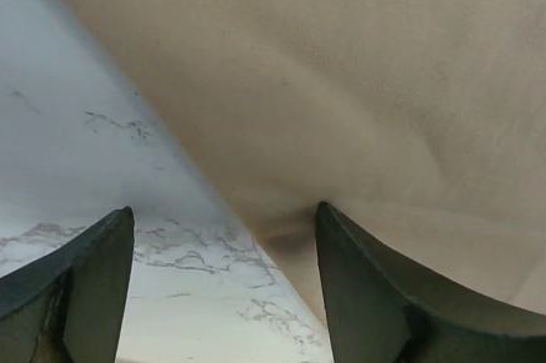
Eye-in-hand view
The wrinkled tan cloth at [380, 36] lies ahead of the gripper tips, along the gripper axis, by 0.020 m.
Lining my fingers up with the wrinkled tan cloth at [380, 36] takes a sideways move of 0.040 m right.
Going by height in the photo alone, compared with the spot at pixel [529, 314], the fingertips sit higher.
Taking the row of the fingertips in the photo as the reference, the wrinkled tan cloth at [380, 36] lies above it.
